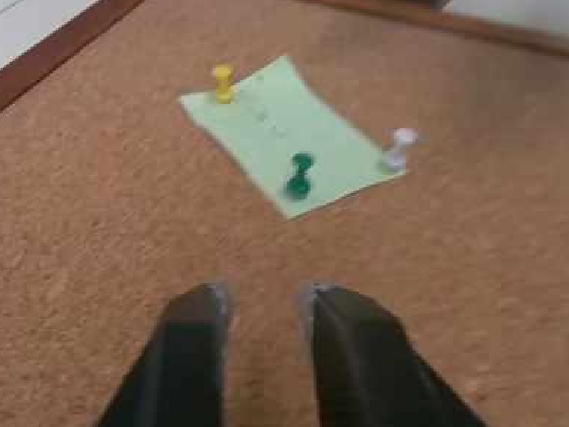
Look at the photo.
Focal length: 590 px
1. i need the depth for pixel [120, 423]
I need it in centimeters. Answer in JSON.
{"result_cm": 6.8}
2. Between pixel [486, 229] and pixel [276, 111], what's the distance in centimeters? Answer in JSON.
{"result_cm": 8.8}
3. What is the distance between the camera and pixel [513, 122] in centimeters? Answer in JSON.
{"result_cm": 23.9}
